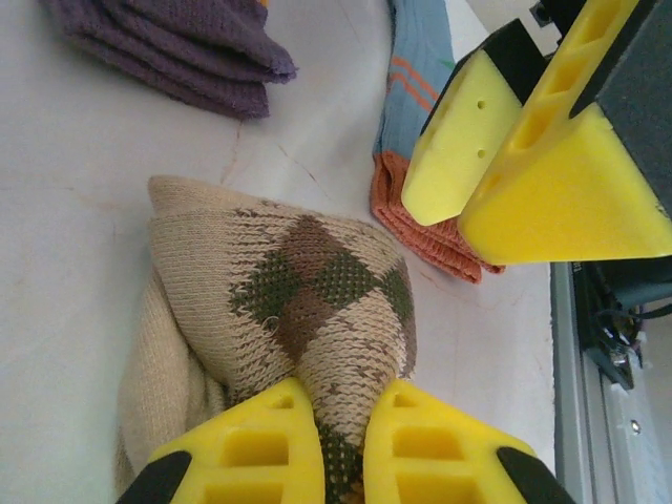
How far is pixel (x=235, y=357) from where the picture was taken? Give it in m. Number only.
0.086
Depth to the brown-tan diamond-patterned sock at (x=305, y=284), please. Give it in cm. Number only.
8.8
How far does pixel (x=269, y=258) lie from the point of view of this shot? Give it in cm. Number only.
8.9
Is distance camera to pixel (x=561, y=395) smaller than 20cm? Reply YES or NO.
NO.
